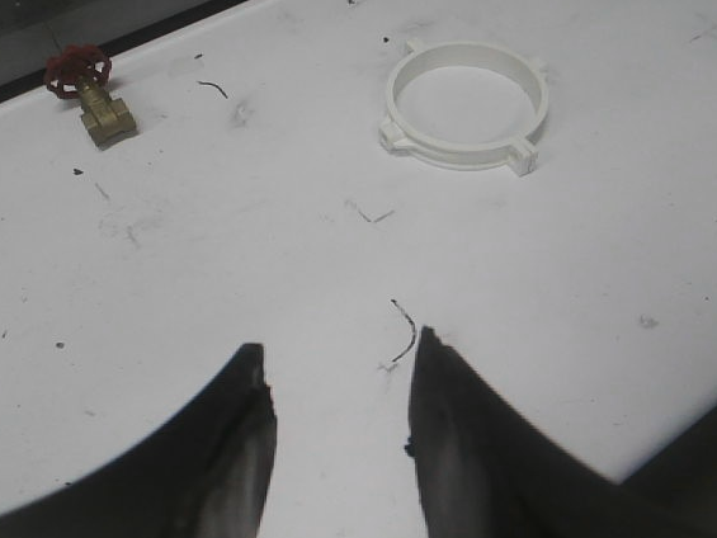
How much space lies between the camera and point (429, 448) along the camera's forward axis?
10.7 centimetres

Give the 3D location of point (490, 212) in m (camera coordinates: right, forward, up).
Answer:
(0.088, 0.415, 0.038)

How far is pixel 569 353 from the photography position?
1.170 ft

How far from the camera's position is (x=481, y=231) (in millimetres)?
407

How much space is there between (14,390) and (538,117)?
38.3cm

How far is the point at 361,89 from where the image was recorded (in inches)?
19.25

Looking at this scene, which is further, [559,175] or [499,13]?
[499,13]

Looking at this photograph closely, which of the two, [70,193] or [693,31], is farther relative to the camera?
[693,31]

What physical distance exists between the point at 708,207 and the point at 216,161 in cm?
33.6

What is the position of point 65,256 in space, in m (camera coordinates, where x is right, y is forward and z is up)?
(-0.195, 0.413, 0.008)

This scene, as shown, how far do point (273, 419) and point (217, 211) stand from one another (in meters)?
0.330

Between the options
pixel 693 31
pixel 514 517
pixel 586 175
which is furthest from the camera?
pixel 693 31

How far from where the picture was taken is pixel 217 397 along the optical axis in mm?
97

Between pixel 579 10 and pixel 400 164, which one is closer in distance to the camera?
pixel 400 164

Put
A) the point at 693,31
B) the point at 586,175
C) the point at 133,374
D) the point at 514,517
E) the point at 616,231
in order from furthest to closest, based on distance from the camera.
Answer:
the point at 693,31 → the point at 586,175 → the point at 616,231 → the point at 133,374 → the point at 514,517

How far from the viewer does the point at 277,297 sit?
388 mm

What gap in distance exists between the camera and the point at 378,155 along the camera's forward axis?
1.476 feet

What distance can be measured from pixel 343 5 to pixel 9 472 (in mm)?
441

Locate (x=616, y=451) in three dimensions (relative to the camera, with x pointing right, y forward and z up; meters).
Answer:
(0.131, 0.326, -0.093)

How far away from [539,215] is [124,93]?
33.9 centimetres

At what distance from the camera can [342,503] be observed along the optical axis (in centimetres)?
31.9

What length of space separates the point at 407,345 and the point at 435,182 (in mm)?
128

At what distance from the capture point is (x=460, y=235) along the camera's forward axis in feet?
1.334
